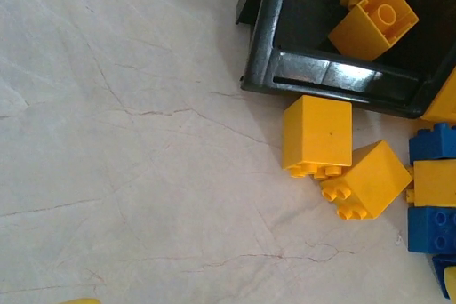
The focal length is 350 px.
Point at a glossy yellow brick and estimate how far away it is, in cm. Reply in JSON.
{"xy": [436, 178], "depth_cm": 23.4}
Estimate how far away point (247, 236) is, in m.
0.208
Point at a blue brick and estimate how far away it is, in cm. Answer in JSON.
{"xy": [444, 142], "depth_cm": 22.9}
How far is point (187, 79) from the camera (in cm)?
20.6
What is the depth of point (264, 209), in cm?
21.4
